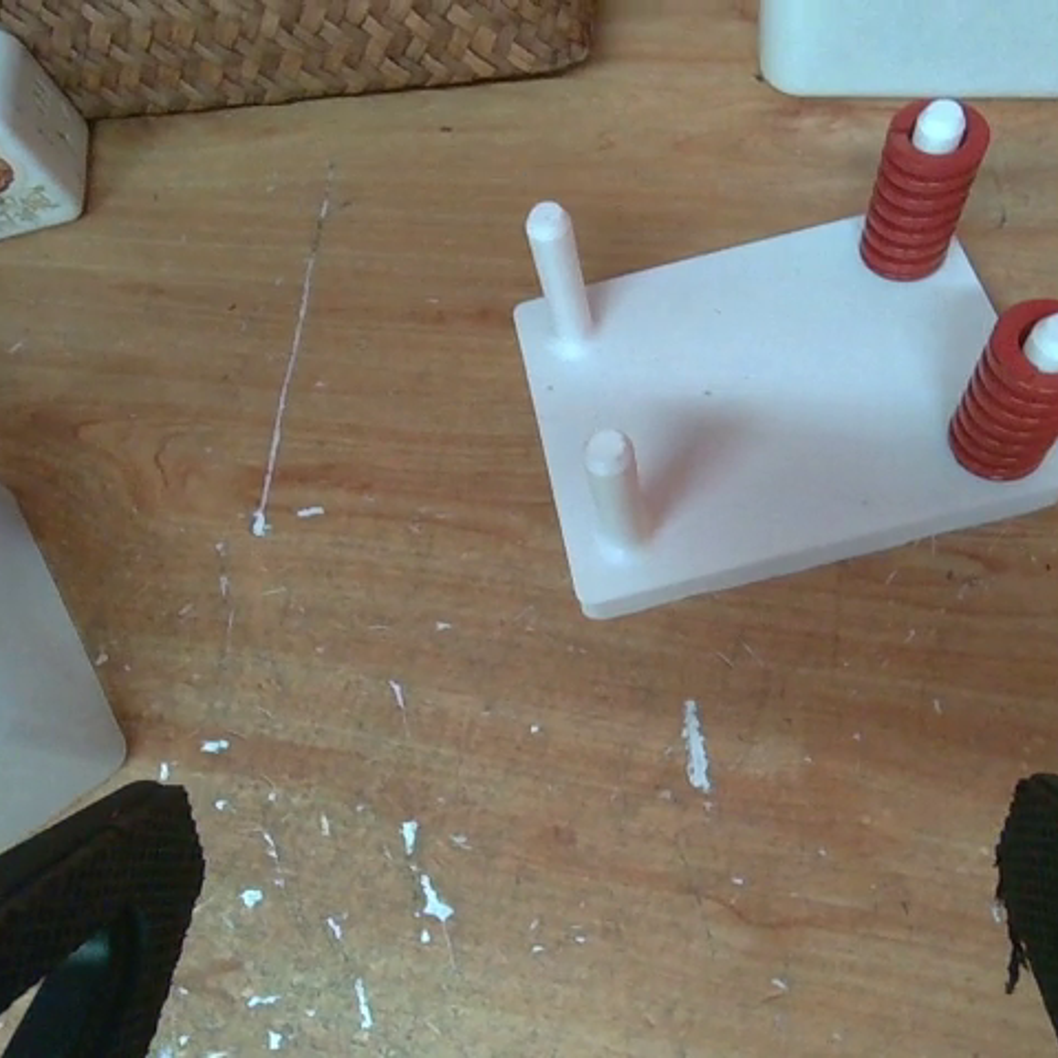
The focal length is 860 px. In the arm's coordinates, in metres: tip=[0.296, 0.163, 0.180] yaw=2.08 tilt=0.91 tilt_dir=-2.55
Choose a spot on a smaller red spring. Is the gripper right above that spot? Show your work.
Smaller red spring: at (922, 188)
Where the gripper would land: (667, 882)
Error right in the image ≈ 0.087 m
Error up in the image ≈ 0.193 m
Image right, in the arm's axes = (cos(yaw), sin(yaw)) = (cos(2.08), sin(2.08)) = (-0.487, 0.873)
Image up, in the arm's axes = (-sin(yaw), cos(yaw)) = (-0.873, -0.487)
Move = error right * image right + error up * image up = 0.087 * (-0.487, 0.873) + 0.193 * (-0.873, -0.487) = (-0.211, -0.018) m
Goal = tip + move = (0.296, 0.163) + (-0.211, -0.018) = (0.085, 0.145) m
Distance to move = sqrt((-0.211)^2 + (-0.018)^2) = 0.212 m
Lined up (within 0.02 m)? 0.212 >= 0.02, so no
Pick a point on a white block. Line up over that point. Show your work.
White block: at (781, 384)
Where the gripper would land: (667, 882)
Error right in the image ≈ 0.044 m
Error up in the image ≈ 0.154 m
Image right, in the arm's axes = (cos(yaw), sin(yaw)) = (cos(2.08), sin(2.08)) = (-0.487, 0.873)
Image up, in the arm's axes = (-sin(yaw), cos(yaw)) = (-0.873, -0.487)
Move = error right * image right + error up * image up = 0.044 * (-0.487, 0.873) + 0.154 * (-0.873, -0.487) = (-0.156, -0.037) m
Goal = tip + move = (0.296, 0.163) + (-0.156, -0.037) = (0.140, 0.126) m
Distance to move = sqrt((-0.156)^2 + (-0.037)^2) = 0.160 m
Lined up before the move (within 0.02 m)? 0.160 >= 0.02, so no
